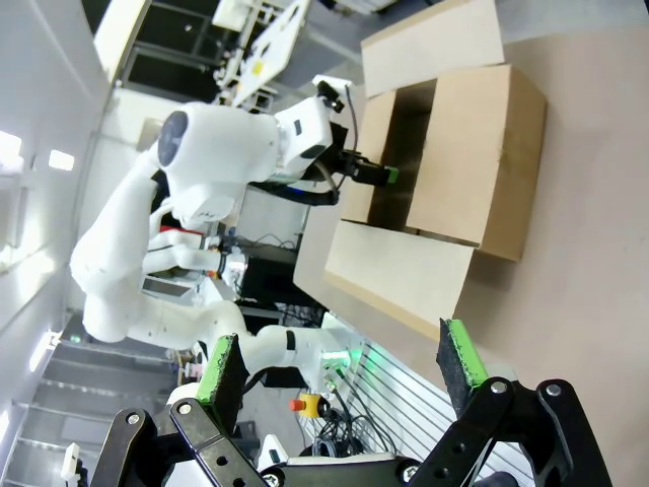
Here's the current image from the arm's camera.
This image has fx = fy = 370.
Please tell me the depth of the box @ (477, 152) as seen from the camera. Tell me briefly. The picture puts the box @ (477, 152) at a depth of 42.9cm.
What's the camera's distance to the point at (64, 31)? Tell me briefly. The depth of the point at (64, 31) is 244.1cm.
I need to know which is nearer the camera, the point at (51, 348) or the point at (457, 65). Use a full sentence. When the point at (51, 348) and the point at (457, 65) are compared by distance to the camera, the closer is the point at (457, 65).
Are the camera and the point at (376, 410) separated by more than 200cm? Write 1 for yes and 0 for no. 0
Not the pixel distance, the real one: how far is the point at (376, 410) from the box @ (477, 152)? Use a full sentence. A string stretched from the point at (376, 410) to the box @ (477, 152) would measure 68.1cm.
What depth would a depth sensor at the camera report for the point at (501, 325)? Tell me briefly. The point at (501, 325) sits 47.2cm from the camera.
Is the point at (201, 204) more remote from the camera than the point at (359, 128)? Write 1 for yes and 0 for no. 0
